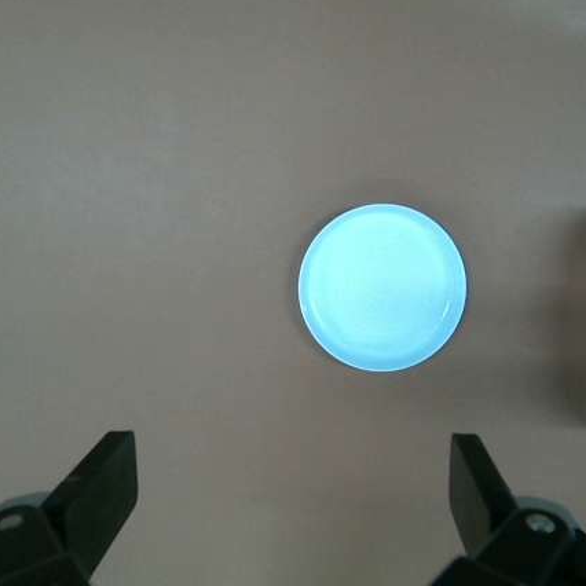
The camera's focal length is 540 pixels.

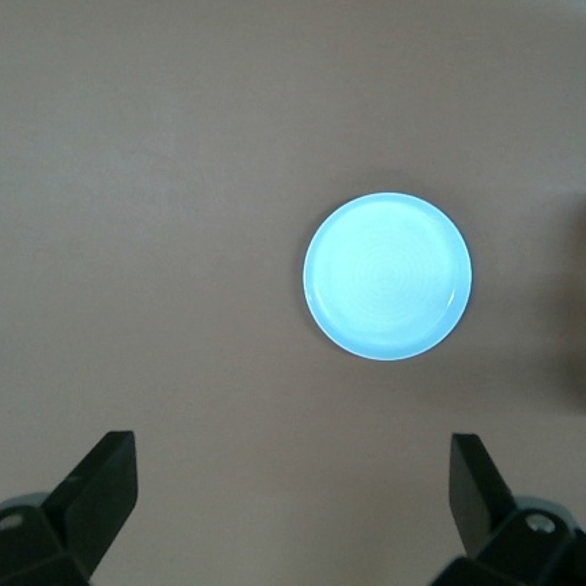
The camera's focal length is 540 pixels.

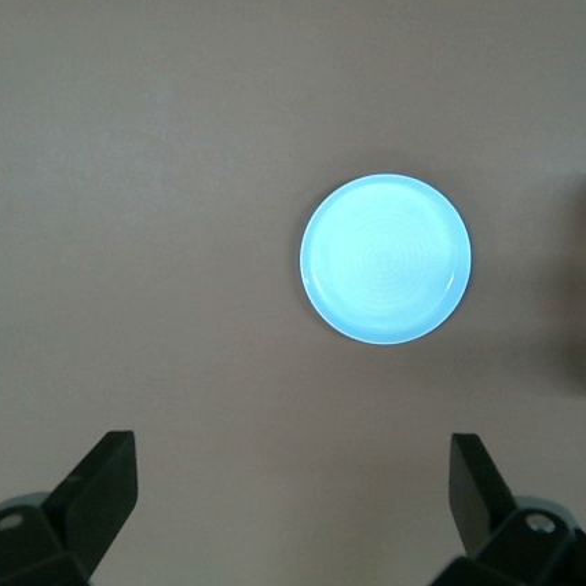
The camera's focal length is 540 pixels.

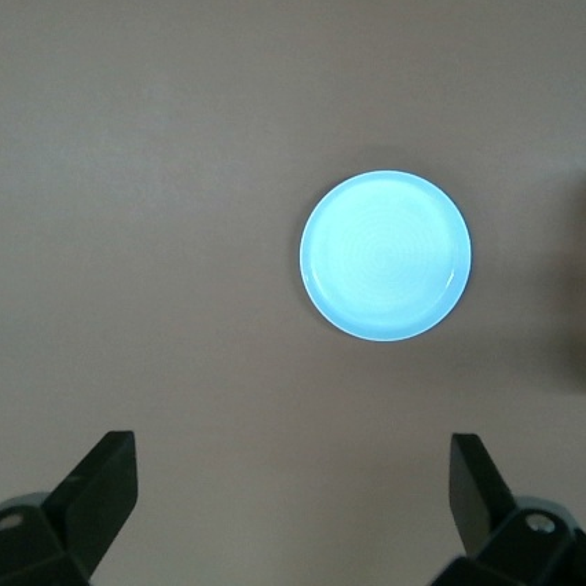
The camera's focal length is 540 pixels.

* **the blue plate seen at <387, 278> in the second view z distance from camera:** 60 centimeters.
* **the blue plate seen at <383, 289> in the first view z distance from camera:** 60 centimeters.
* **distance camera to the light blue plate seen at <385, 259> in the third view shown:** 59 centimeters.
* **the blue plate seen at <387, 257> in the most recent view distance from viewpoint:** 59 centimeters.
